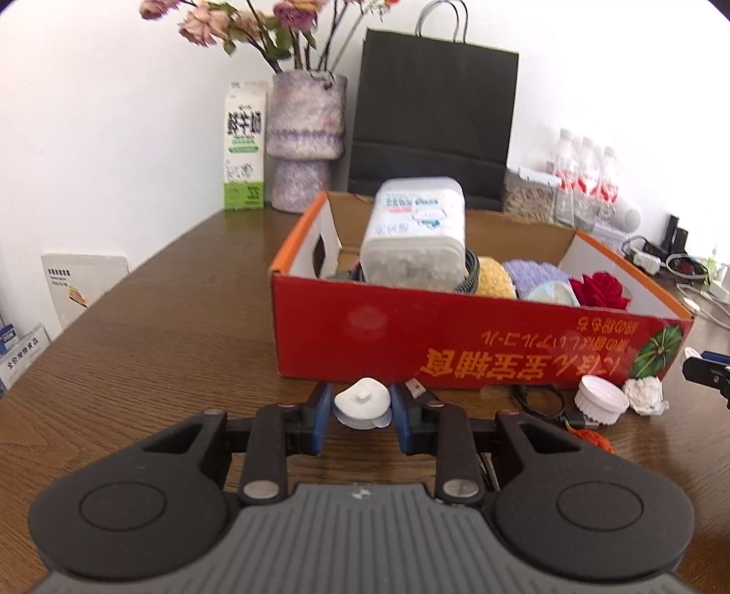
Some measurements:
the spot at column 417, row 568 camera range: 3.9 cm
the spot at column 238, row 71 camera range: 51.5 cm
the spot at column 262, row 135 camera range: 50.5 cm
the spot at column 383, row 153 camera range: 49.4 cm
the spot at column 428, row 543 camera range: 4.4 cm
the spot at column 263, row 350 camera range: 23.0 cm
